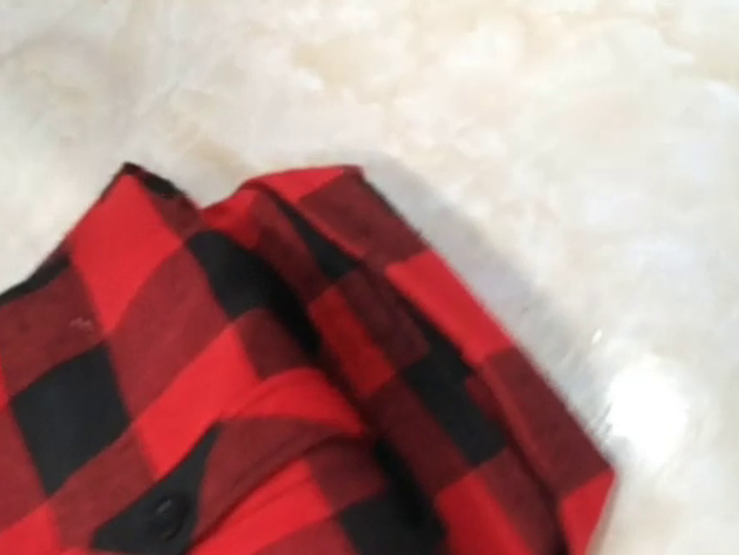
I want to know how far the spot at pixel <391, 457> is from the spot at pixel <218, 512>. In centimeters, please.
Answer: 5.3
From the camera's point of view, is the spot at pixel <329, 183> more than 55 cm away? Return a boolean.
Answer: False
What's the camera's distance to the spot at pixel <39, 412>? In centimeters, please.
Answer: 24.9
